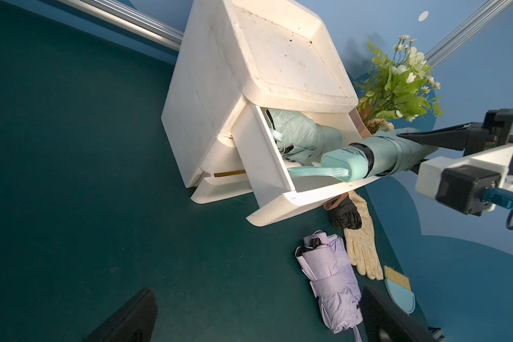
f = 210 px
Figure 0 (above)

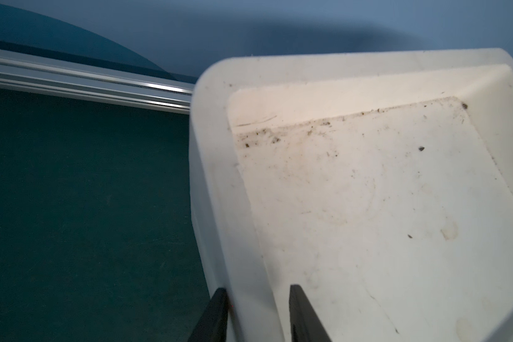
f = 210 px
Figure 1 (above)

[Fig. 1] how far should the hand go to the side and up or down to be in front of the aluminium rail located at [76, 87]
left by 22.8 cm; up by 5.3 cm
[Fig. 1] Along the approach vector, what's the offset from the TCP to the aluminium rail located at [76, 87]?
21.1 cm
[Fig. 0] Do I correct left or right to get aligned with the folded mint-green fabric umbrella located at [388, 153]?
right
